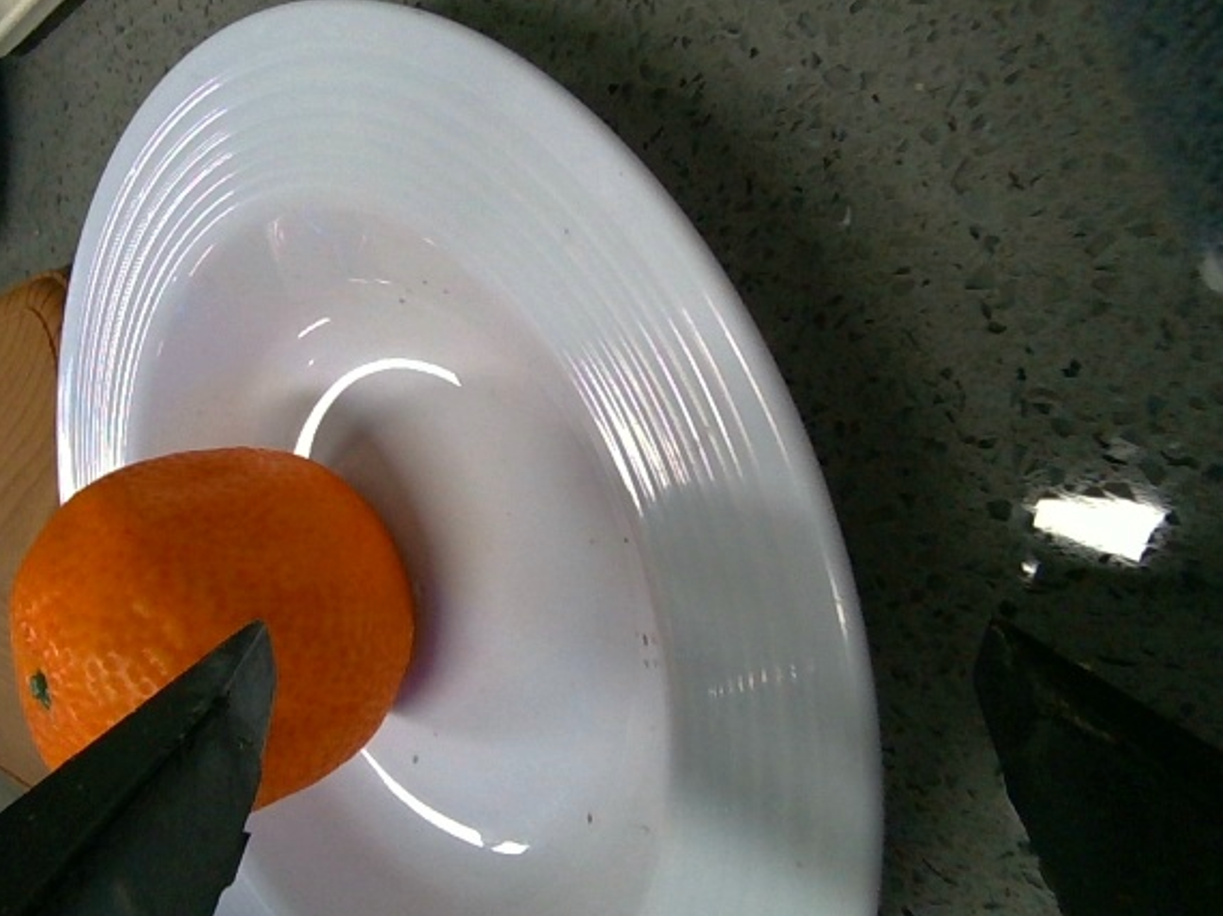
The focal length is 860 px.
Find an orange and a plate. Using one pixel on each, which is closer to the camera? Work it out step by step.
Orange: pixel (217, 595), depth: about 14.4 cm
Plate: pixel (687, 485), depth: about 10.5 cm
Compare the depths: 10.5 < 14.4
Closer to the camera: plate
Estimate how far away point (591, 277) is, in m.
0.109
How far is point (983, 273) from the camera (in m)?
0.107
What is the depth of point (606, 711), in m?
0.151
